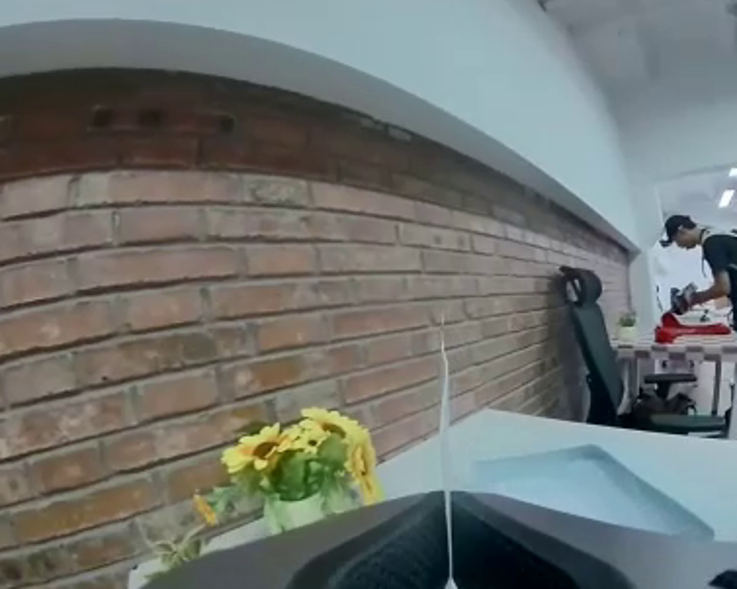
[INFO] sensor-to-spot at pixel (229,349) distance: 42.0 centimeters
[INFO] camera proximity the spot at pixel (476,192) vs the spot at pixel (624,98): The spot at pixel (476,192)
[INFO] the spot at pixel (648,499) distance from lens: 20.8 centimeters
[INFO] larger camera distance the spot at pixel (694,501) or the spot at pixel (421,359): The spot at pixel (421,359)
